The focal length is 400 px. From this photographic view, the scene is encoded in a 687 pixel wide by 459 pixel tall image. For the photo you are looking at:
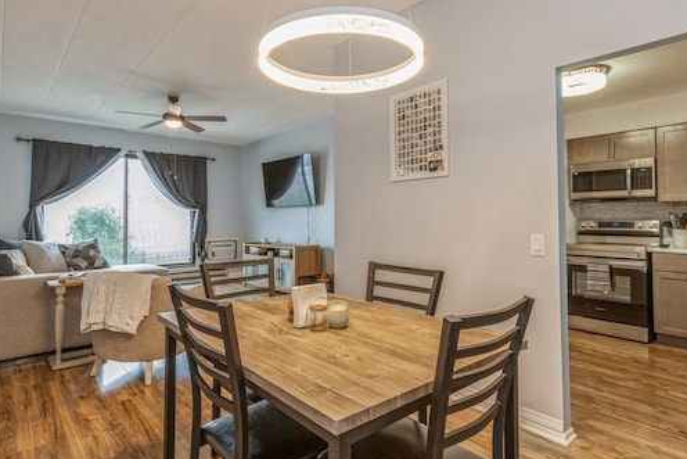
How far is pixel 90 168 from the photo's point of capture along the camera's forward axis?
5.70 metres

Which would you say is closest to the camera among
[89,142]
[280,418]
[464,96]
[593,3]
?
[280,418]

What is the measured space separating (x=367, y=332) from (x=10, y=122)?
6077 mm

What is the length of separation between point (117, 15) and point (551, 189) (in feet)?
10.1

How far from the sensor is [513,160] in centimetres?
227

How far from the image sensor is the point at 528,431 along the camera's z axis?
90.0 inches

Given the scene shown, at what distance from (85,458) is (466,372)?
196 cm

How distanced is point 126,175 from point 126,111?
4.88 ft

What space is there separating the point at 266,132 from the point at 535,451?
5498 millimetres

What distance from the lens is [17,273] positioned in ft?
10.8

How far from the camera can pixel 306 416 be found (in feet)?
3.39

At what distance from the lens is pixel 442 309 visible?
8.82 feet

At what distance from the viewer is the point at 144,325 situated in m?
2.82

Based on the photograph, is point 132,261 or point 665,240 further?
point 132,261

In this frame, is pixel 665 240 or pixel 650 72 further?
pixel 665 240

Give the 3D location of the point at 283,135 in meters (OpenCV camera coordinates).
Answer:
(-0.99, -1.55, 6.44)

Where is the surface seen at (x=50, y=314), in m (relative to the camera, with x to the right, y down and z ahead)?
(-2.44, 0.70, 3.27)

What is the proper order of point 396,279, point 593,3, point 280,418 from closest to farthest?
point 280,418 < point 593,3 < point 396,279

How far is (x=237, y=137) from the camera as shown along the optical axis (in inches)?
266

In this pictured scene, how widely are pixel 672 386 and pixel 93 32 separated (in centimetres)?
494

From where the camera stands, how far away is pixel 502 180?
232 cm

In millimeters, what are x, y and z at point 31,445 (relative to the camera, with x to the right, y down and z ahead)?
(-1628, 1120, 2084)

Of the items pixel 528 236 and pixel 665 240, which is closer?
pixel 528 236
